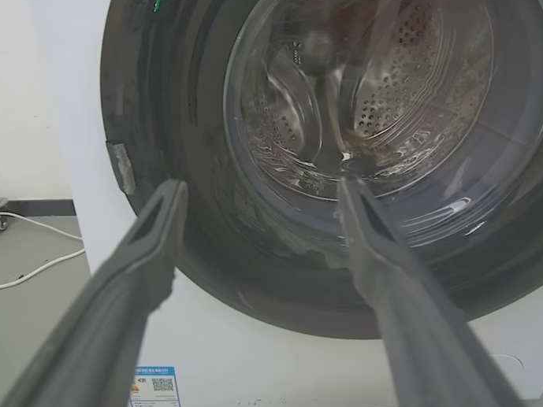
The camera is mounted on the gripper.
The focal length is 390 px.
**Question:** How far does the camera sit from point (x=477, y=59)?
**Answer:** approx. 0.367 m

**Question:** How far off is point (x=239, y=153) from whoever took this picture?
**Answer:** approx. 0.375 m

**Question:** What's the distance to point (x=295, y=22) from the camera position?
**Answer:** approx. 0.335 m

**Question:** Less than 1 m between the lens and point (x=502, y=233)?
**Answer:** yes

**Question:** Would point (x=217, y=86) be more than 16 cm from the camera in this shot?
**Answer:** yes

